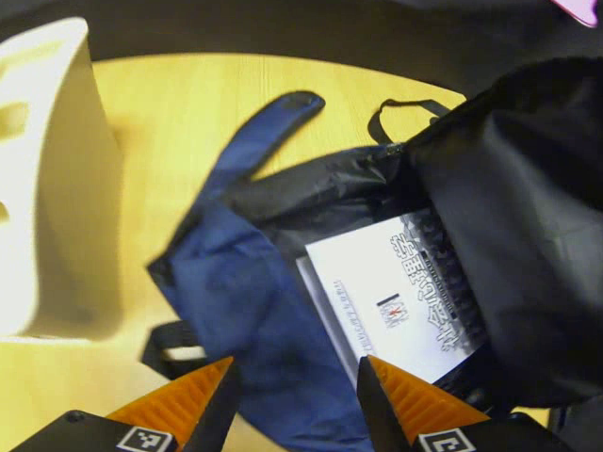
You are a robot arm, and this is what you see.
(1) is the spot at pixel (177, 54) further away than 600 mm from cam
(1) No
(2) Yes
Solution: (1) No
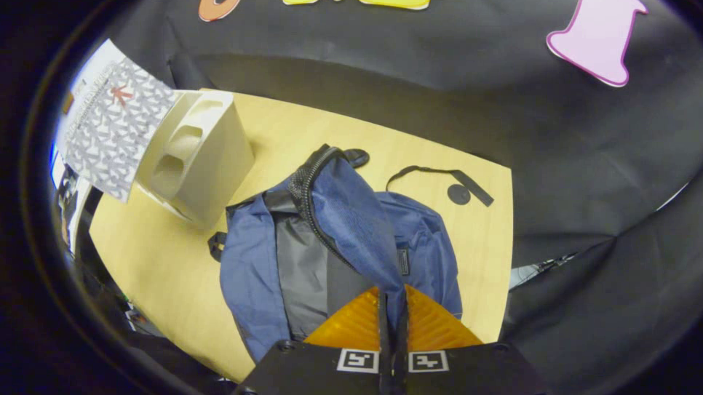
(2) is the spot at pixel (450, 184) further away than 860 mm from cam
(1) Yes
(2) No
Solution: (2) No
